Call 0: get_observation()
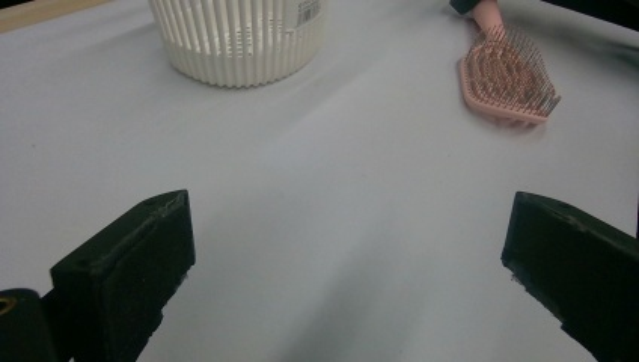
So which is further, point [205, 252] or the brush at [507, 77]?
The brush at [507, 77].

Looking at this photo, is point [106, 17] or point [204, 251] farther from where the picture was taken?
Point [106, 17].

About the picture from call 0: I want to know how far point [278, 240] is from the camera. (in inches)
7.6 in.

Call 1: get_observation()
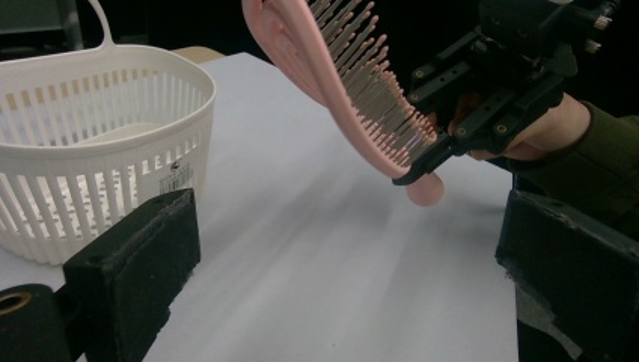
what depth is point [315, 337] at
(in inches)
8.8 in.

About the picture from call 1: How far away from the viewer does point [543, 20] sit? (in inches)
6.5 in.

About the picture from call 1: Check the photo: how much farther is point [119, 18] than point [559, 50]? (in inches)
68.5 in.

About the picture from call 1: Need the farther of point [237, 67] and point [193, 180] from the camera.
Point [237, 67].

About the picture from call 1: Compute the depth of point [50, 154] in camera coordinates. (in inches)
6.1 in.

